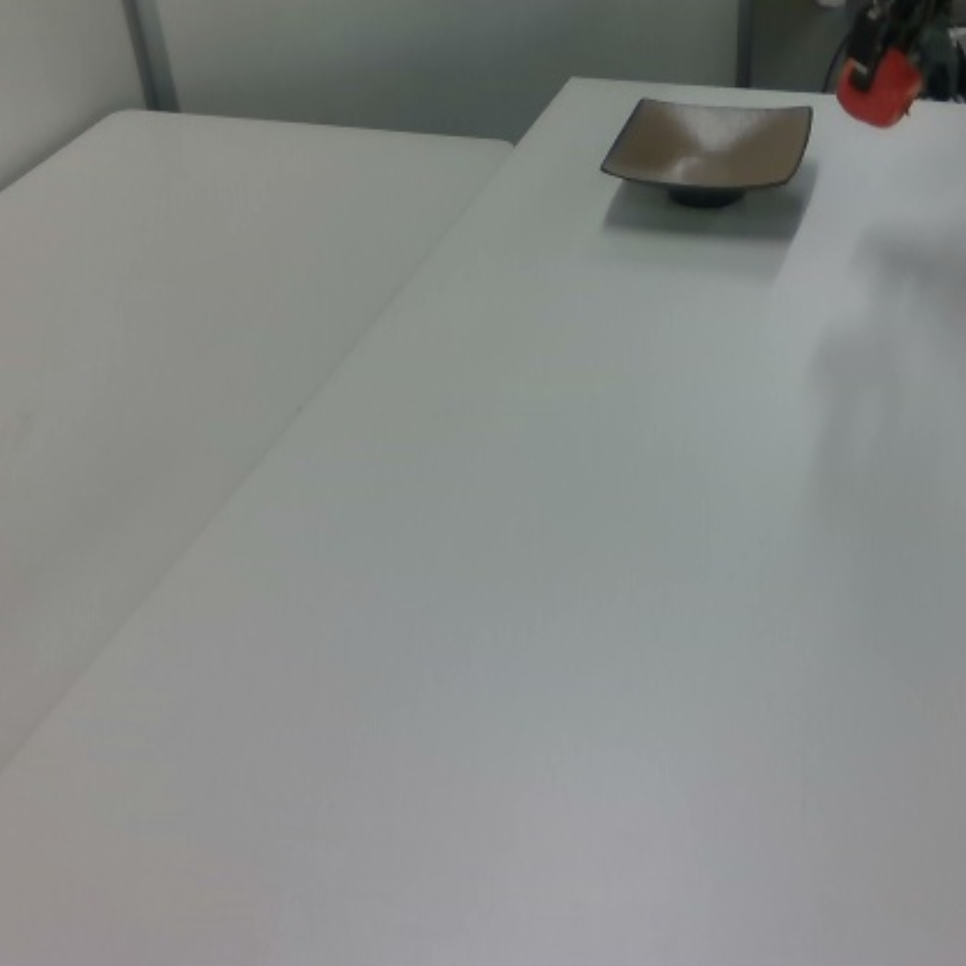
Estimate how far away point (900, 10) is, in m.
1.30
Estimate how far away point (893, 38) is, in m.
1.32
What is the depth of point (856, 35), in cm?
131.2
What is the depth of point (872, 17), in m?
1.29
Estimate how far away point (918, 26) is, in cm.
136.7
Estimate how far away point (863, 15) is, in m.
1.29
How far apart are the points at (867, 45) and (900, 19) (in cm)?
4.2
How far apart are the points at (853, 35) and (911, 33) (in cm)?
10.3
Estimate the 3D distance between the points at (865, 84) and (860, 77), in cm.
1.2
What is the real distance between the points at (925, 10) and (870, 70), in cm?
7.2
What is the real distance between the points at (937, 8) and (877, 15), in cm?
11.7
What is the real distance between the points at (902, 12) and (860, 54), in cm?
5.1
